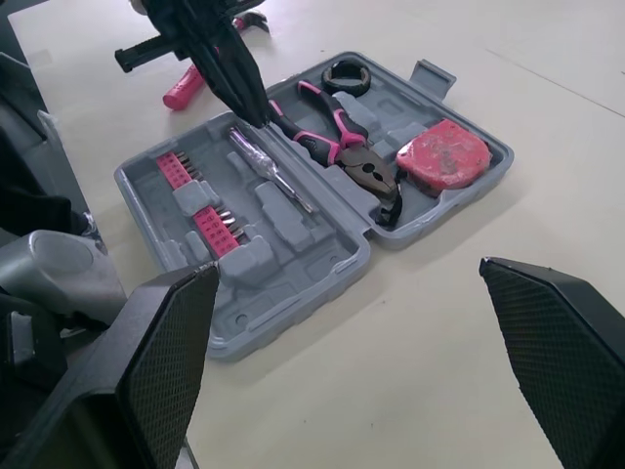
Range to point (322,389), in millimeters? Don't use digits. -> Two hundred thirteen millimetres
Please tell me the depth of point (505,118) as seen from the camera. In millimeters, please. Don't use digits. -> Three hundred twenty-four millimetres
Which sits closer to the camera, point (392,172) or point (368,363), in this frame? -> Point (368,363)
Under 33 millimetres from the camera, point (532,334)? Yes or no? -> No
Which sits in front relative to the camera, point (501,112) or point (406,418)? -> Point (406,418)
